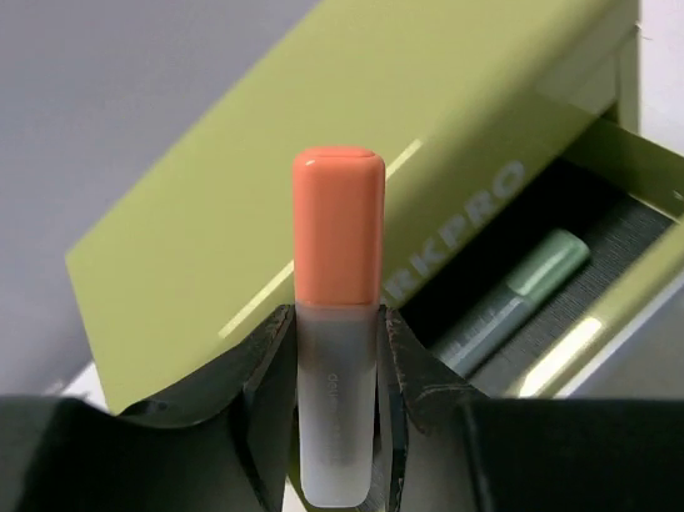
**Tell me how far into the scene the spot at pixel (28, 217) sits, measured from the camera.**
47.5 cm.

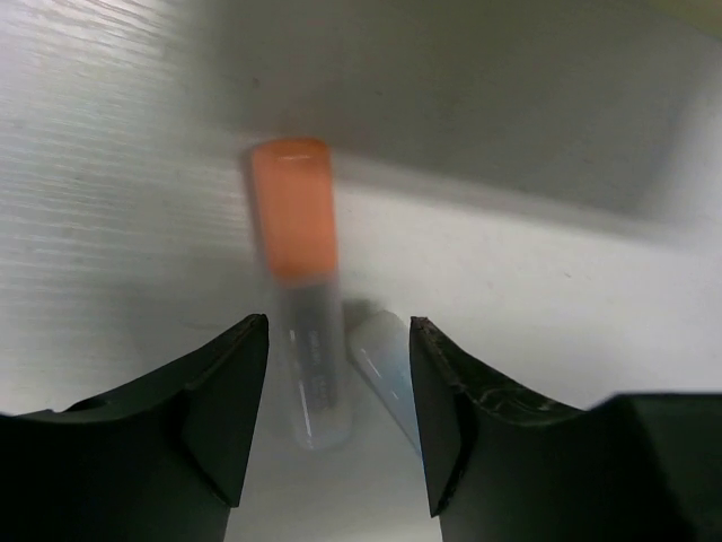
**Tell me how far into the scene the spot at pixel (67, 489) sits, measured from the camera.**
5.1 cm.

